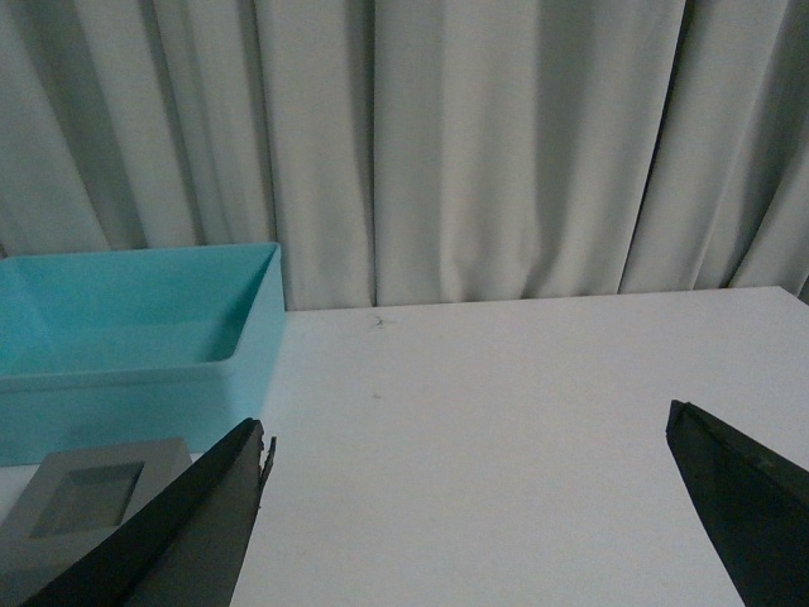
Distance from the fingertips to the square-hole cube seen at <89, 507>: 33.0 cm.
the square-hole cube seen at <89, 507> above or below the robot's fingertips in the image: Below.
